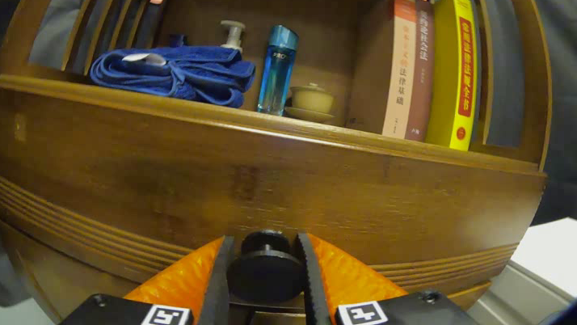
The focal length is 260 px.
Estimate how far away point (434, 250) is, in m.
0.149
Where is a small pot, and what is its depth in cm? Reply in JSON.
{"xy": [313, 99], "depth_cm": 47.8}
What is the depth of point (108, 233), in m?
0.143
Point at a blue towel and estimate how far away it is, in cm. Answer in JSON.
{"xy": [205, 74], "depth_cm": 28.2}
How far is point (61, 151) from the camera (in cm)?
13.9
